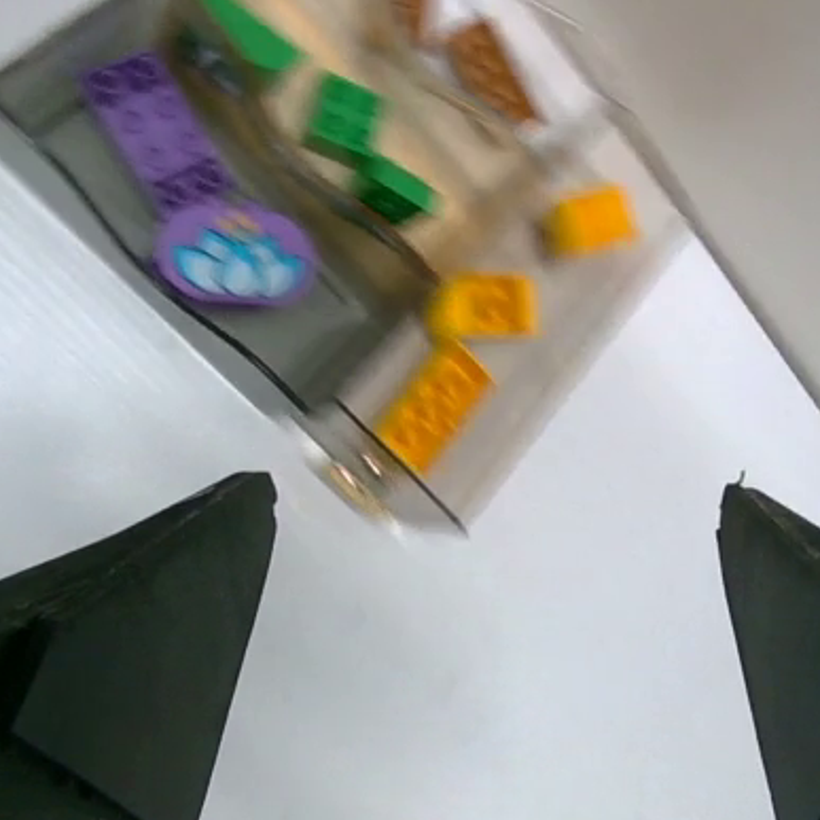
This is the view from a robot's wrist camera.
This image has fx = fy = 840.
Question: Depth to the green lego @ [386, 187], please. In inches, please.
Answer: about 14.2in

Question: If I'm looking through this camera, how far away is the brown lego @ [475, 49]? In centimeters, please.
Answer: about 43.8cm

